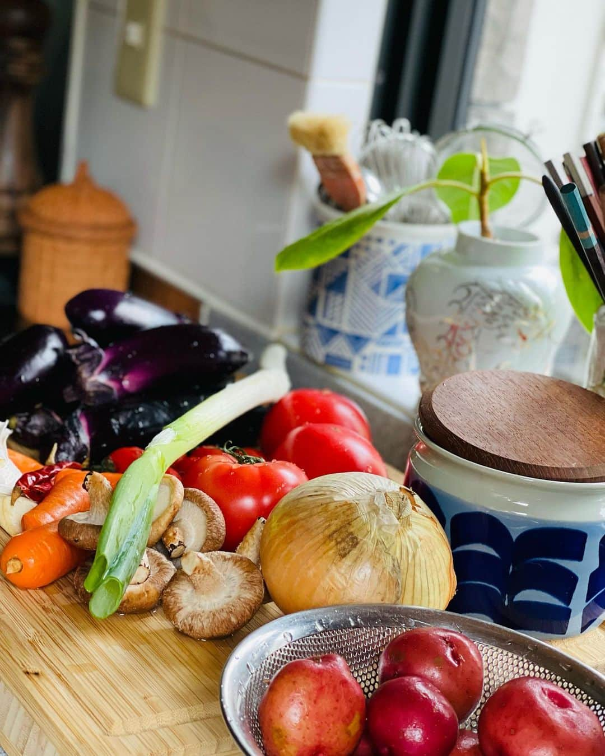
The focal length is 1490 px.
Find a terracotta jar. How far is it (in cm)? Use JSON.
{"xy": [71, 246], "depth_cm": 137.2}
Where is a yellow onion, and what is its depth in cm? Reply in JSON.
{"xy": [355, 546], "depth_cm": 76.6}
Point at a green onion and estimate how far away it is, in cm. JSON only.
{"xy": [152, 470], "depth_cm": 81.1}
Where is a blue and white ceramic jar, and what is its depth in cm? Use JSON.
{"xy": [370, 306], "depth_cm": 119.8}
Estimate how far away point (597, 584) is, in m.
0.812
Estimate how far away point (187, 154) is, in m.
1.364
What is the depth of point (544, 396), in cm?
84.8
